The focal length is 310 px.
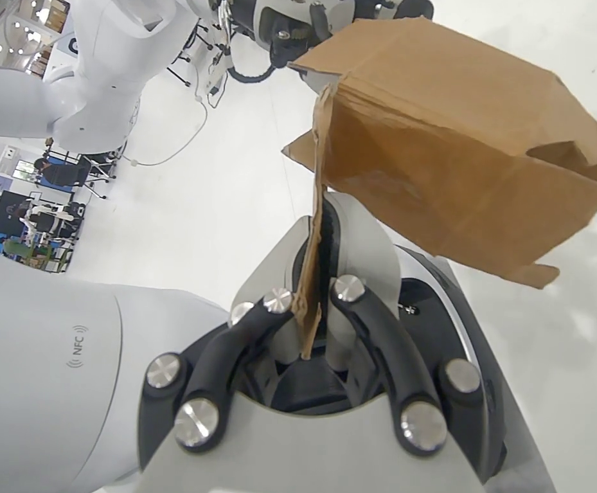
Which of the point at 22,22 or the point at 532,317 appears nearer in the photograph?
the point at 532,317

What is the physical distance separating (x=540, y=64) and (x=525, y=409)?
31.9cm

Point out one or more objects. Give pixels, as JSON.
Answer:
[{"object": "carton", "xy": [450, 158]}]

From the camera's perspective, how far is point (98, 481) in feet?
1.002

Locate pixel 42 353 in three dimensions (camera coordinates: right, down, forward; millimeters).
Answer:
(-215, 92, 263)

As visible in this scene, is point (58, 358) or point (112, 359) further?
point (112, 359)

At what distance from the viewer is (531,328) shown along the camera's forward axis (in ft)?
0.823

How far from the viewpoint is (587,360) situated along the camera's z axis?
0.727 feet

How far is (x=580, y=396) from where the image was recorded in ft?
0.724

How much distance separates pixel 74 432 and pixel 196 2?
1.242ft

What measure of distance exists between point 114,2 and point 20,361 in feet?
1.052

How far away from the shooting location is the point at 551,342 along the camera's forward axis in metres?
0.240

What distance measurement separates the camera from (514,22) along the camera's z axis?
296 millimetres

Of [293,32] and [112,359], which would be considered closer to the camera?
[293,32]

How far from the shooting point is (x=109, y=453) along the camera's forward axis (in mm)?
299

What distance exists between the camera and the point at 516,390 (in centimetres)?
25.1

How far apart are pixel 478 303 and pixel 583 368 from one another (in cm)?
8.6

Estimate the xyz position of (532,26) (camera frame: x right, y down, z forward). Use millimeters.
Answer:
(250, -232, 281)
